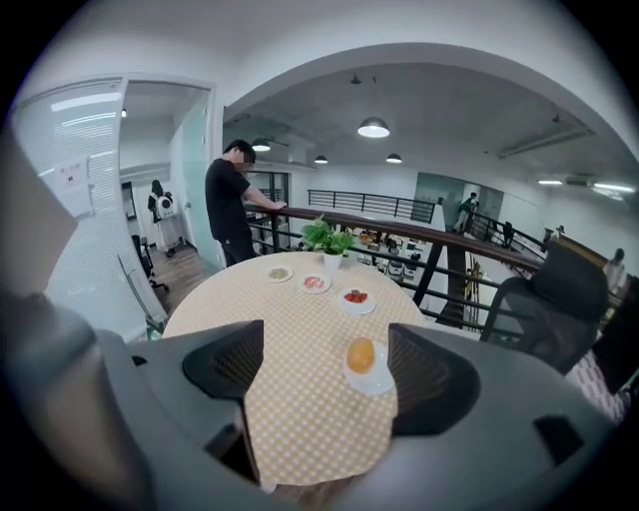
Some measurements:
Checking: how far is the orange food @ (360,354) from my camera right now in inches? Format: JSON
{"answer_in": 12.8}
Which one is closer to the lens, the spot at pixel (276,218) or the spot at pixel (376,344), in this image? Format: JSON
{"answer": "spot at pixel (376,344)"}
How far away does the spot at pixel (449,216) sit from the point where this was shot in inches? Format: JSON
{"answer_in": 186.6}
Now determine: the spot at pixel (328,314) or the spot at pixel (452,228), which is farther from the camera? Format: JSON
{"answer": "spot at pixel (452,228)"}
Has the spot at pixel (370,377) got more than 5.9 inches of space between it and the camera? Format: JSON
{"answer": true}
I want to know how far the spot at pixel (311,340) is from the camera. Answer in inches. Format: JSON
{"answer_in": 16.4}
